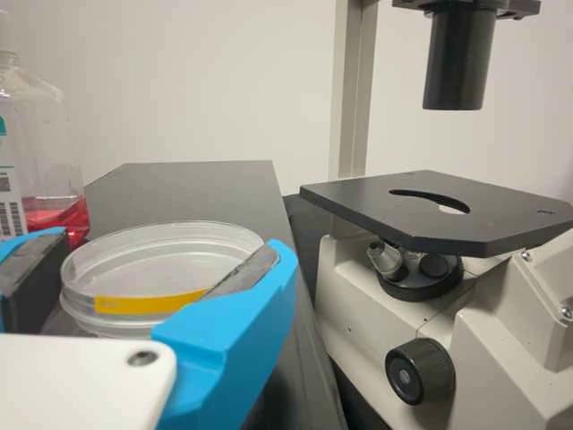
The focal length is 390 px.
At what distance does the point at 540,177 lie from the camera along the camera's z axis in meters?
1.023

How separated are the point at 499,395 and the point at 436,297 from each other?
0.104m

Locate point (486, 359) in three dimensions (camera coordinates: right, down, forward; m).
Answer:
(0.130, 0.092, 0.252)

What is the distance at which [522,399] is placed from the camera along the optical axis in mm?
228

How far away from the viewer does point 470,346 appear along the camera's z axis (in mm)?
266

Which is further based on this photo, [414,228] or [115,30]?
[115,30]

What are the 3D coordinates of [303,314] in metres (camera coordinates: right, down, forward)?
(0.011, 0.054, 0.213)

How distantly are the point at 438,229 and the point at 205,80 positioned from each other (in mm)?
865

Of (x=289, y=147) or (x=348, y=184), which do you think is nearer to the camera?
(x=348, y=184)

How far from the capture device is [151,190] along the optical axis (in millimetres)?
500

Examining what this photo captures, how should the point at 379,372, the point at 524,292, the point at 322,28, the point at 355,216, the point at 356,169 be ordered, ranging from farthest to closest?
the point at 322,28 > the point at 356,169 > the point at 379,372 > the point at 355,216 > the point at 524,292

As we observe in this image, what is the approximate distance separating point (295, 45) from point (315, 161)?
297 millimetres

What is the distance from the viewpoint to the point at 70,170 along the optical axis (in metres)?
0.303

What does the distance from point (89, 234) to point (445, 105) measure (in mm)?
322

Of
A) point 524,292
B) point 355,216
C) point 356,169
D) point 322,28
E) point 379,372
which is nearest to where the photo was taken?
point 524,292

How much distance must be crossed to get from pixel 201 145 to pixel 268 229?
0.759m

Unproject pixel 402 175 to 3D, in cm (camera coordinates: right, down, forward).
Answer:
(14.3, -4.9, 46.8)

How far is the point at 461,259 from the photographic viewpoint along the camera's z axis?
365 mm

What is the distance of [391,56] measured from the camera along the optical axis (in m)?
0.980

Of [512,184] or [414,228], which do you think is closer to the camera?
[414,228]

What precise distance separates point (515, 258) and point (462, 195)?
12.1 centimetres

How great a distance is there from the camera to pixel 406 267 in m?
0.350

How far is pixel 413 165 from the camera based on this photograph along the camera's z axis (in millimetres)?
1056
